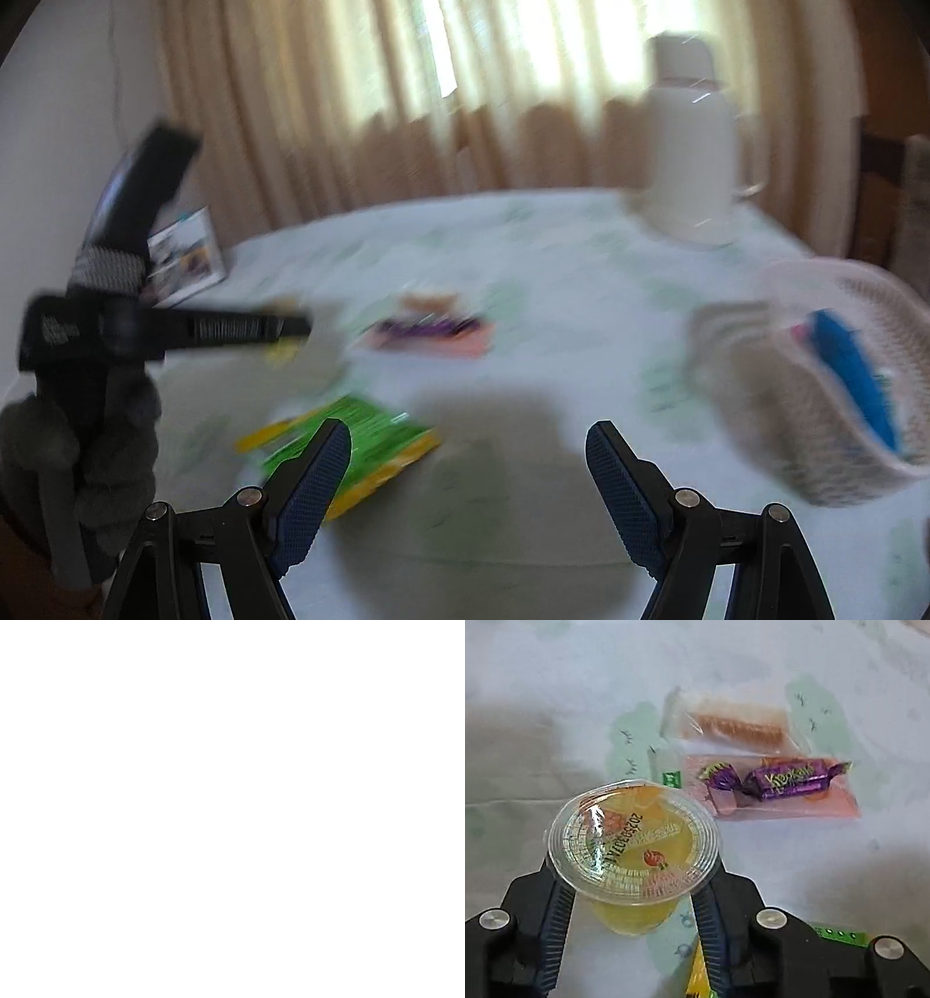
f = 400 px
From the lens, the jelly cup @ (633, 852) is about 0.10 meters away.
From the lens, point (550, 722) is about 0.23 meters away.
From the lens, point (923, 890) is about 0.20 meters away.
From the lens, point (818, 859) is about 0.21 meters away.
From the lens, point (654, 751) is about 0.23 meters away.
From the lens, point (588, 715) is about 0.23 meters away.
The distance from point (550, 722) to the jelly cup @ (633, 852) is 0.16 meters.
